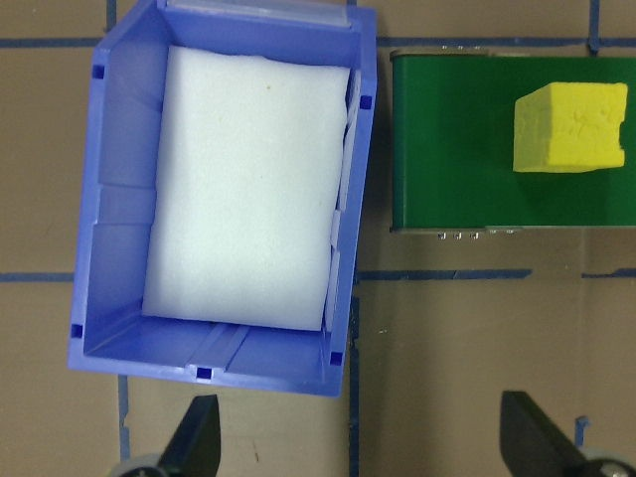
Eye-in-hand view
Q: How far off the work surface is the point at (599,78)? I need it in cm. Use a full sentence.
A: Measured up from the work surface, the point at (599,78) is at 6.6 centimetres.
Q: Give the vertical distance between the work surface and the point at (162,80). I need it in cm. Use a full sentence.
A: Relative to the work surface, the height of the point at (162,80) is 3.9 centimetres.
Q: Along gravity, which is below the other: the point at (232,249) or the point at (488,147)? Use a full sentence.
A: Of the point at (232,249) and the point at (488,147), the point at (232,249) is lower.
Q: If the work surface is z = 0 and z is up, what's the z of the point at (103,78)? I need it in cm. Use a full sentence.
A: Relative to the work surface, the height of the point at (103,78) is 13.4 centimetres.
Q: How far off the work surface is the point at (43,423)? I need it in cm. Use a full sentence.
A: Measured up from the work surface, the point at (43,423) is at 0.0 centimetres.
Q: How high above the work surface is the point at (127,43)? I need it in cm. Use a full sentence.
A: Relative to the work surface, the height of the point at (127,43) is 10.9 centimetres.
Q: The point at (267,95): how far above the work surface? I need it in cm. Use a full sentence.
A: Measured up from the work surface, the point at (267,95) is at 3.4 centimetres.
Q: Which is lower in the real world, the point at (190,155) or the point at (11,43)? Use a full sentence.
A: Of the point at (190,155) and the point at (11,43), the point at (11,43) is lower.
